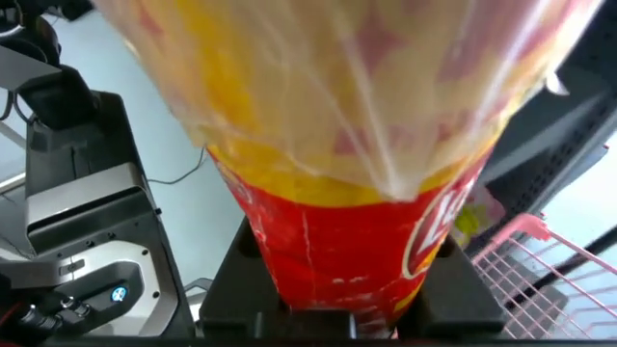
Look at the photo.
Need the camera-distance difference: pixel column 508, row 181 minus pixel column 146, row 218. Give it in mm.
The depth gap between pixel column 146, row 218 and the farther pixel column 508, row 181 is 70 millimeters.
How far is pixel column 63, row 197 to pixel column 155, row 102? Give it in mm.
The distance separating pixel column 63, row 197 and pixel column 155, row 102 is roughly 1505 millimeters.
Looking at this photo, is pixel column 155, row 102 farther from the camera than pixel column 63, row 197? Write 1 for yes and 0 for no.
1
I want to know how far pixel column 51, row 284 is from the camera. Give it in mm.
Measured from the camera, pixel column 51, row 284 is 350 millimeters away.
